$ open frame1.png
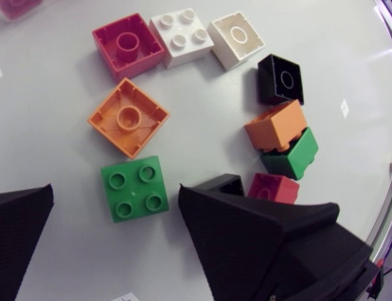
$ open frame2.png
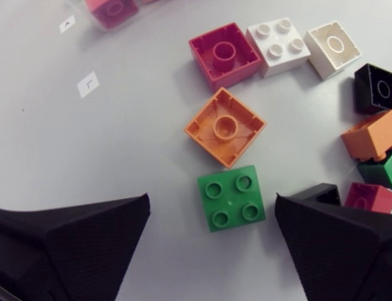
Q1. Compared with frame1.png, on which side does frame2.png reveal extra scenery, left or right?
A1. Left

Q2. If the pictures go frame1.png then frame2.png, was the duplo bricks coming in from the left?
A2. Yes

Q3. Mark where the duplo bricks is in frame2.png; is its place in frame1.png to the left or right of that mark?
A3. Left

